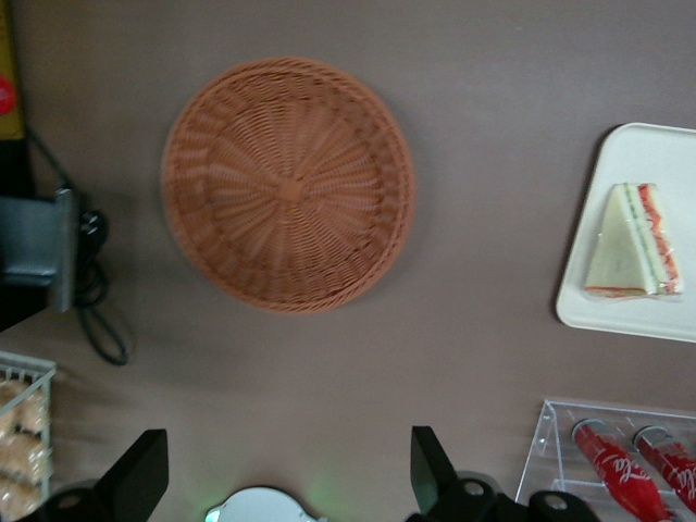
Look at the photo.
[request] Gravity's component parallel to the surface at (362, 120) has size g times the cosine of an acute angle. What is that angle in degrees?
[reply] 45°
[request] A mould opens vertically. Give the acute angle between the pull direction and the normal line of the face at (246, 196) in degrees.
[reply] 2°
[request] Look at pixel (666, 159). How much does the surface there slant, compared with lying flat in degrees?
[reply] 1°
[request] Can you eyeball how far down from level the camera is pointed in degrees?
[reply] 74°
